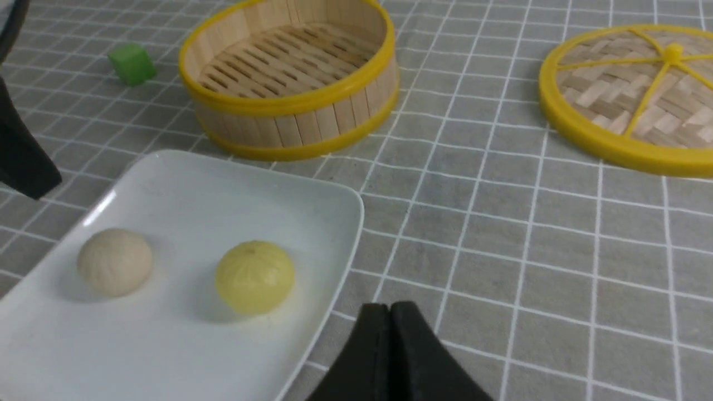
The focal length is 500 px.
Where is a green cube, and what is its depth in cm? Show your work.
Location: (130, 59)
Edge pixels: (123, 46), (141, 83)
Apparent size = √((141 − 123)² + (83 − 46)²) = 41 px
Actual size ≈ 4.8 cm
Distance = focal length × actual size ÷ apparent size = 500 × 4.8 ÷ 41 = 58.5 cm
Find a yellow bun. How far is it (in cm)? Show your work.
Location: (256, 268)
Edge pixels: (227, 303), (282, 249)
Apparent size = √((282 − 227)² + (303 − 249)²) = 77 px
Actual size ≈ 5.3 cm
Distance = focal length × actual size ÷ apparent size = 500 × 5.3 ÷ 77 = 34.4 cm
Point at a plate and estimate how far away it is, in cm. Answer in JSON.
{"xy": [157, 344], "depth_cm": 36.0}
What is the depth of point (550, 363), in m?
0.32
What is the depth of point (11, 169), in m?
0.32
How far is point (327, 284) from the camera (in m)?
0.37
